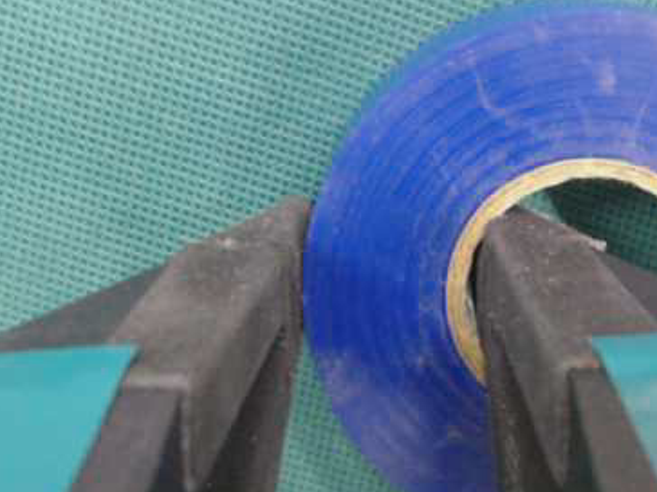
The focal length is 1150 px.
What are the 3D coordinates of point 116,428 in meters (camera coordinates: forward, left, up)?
(0.086, 0.015, -0.013)

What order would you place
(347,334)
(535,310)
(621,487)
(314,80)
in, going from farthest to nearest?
(314,80) → (347,334) → (535,310) → (621,487)

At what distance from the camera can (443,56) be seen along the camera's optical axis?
13.3 cm

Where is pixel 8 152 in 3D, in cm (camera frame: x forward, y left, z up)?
(16.9, 4.6, 1.4)

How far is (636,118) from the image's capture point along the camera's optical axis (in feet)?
0.43

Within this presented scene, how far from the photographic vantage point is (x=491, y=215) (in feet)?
0.45

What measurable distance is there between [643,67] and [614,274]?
0.089 ft

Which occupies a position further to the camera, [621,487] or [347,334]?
[347,334]

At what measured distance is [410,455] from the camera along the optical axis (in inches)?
5.75

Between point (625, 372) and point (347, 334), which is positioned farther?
point (347, 334)

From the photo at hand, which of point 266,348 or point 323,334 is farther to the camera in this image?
point 323,334

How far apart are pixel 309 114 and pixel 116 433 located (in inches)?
3.42

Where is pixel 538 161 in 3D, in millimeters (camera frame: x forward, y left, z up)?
(135, -25, 10)

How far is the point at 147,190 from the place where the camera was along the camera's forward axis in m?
0.17

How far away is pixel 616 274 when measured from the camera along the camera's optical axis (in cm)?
12.0

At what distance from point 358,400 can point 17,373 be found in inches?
2.36

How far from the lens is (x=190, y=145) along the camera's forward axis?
0.17 m

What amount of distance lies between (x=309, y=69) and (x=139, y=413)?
0.277 feet

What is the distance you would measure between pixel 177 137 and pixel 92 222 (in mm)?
18

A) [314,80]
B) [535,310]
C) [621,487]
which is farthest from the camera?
[314,80]

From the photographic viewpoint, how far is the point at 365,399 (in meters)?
0.14

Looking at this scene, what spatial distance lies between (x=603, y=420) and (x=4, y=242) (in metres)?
0.11

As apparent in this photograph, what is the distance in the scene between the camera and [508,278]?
0.384ft
